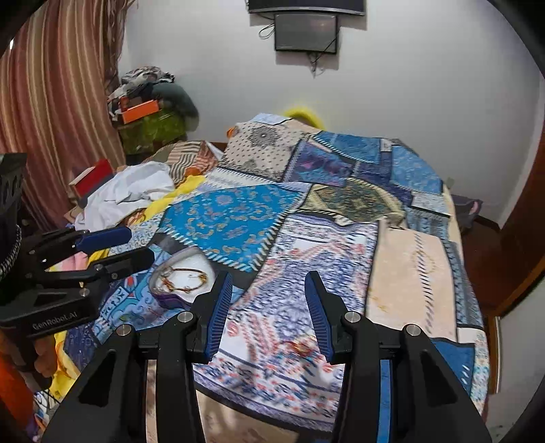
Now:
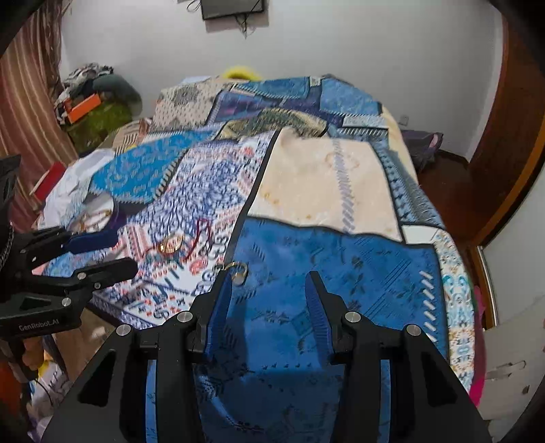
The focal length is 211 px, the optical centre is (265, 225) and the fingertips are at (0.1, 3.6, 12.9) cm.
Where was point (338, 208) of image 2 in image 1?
[423, 315]
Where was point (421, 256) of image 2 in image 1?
[465, 353]
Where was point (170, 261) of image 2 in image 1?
[302, 359]
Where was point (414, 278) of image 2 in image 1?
[458, 369]
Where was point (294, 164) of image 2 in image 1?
[392, 264]
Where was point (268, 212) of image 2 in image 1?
[381, 320]
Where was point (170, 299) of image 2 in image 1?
[312, 395]
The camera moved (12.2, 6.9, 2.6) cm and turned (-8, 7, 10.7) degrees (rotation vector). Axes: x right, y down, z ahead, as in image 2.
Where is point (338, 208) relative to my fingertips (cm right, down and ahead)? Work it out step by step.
In image 1: (423, 315)
Lens distortion: too large to triangulate
Estimated depth ≈ 21.0 cm
Right of the camera ≈ 7.6 cm
Down from the camera ≈ -1.8 cm
Offset = (right, down, depth) - fingertips = (7.6, -1.8, 21.0) - (0.1, 3.6, 12.9) = (7.5, -5.4, 8.1) cm
Would the fingertips close on that exact spot? no
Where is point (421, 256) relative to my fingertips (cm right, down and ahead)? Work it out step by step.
In image 1: (465, 353)
Lens distortion: too large to triangulate
Estimated depth ≈ 17.0 cm
Right of the camera ≈ 15.9 cm
Down from the camera ≈ 3.2 cm
Offset = (right, down, depth) - fingertips = (15.9, 3.2, 17.0) - (0.1, 3.6, 12.9) = (15.8, -0.4, 4.1) cm
Would the fingertips close on that exact spot? no
